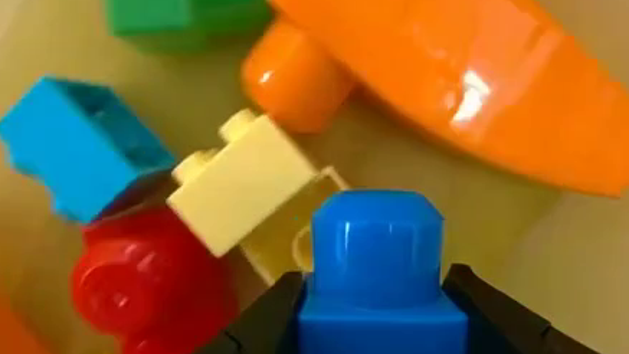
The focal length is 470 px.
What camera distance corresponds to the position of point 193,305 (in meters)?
0.126

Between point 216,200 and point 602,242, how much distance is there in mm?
121

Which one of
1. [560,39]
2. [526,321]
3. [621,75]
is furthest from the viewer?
[621,75]

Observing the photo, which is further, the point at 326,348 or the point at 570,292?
the point at 570,292

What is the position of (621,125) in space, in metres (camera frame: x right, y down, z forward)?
(0.072, -0.012, 0.108)

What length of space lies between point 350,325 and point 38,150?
0.285ft

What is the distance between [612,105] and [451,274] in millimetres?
56

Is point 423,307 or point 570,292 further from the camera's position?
point 570,292

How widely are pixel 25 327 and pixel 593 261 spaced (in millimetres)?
186

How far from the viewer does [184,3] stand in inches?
4.29

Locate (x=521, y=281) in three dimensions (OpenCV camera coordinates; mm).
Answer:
(67, 34, 147)

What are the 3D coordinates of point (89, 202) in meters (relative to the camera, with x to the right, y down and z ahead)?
(-0.054, 0.006, 0.113)

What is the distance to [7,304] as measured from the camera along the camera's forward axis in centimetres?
14.9

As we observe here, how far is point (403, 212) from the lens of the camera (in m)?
0.087

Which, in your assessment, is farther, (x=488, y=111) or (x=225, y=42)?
(x=225, y=42)

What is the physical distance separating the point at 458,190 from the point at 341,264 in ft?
0.235

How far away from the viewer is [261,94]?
0.115 m

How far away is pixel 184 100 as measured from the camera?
0.144 meters

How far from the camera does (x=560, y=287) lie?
5.77 inches

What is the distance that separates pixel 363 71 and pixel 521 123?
0.128ft

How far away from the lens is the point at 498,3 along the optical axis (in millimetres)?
106

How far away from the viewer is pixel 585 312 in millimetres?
147

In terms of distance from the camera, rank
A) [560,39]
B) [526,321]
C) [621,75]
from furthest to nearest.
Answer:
1. [621,75]
2. [560,39]
3. [526,321]
